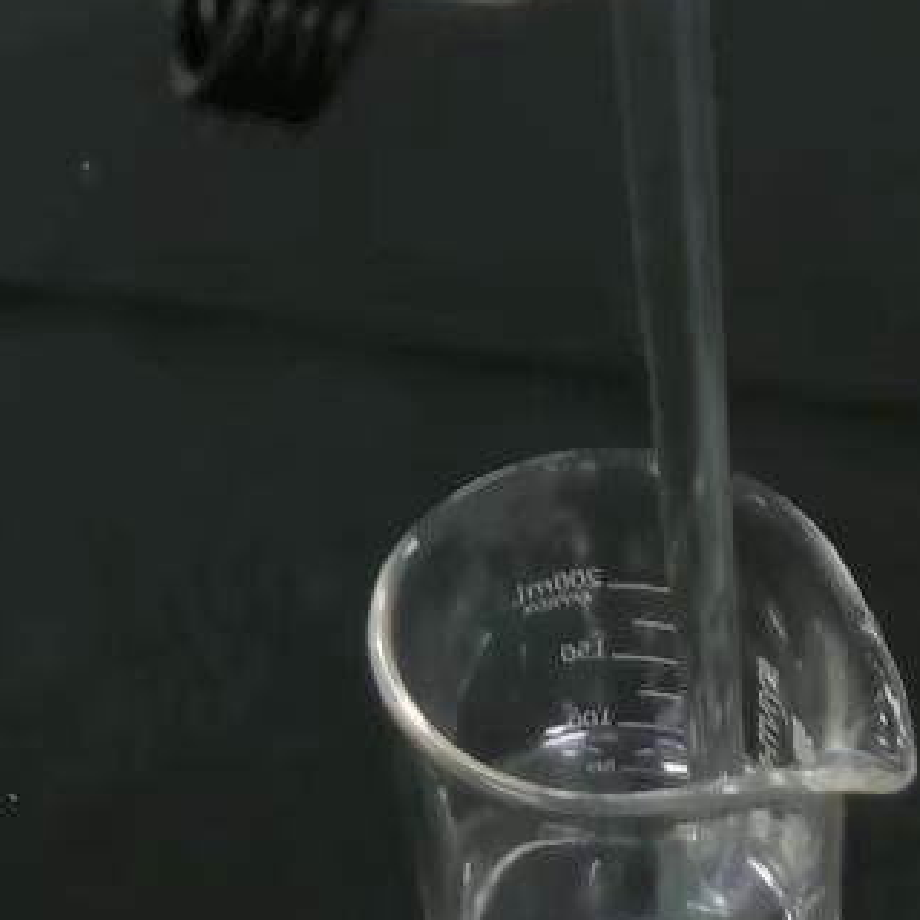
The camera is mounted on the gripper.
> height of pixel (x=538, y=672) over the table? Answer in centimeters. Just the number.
5.8
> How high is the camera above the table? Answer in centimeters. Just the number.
28.2
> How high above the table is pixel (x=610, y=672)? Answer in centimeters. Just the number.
5.5
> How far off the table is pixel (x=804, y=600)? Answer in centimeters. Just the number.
8.6
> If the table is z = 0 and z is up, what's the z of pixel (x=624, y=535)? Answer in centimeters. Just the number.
8.3
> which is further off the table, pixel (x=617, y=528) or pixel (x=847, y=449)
pixel (x=617, y=528)
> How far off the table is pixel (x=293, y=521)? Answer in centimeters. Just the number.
0.0
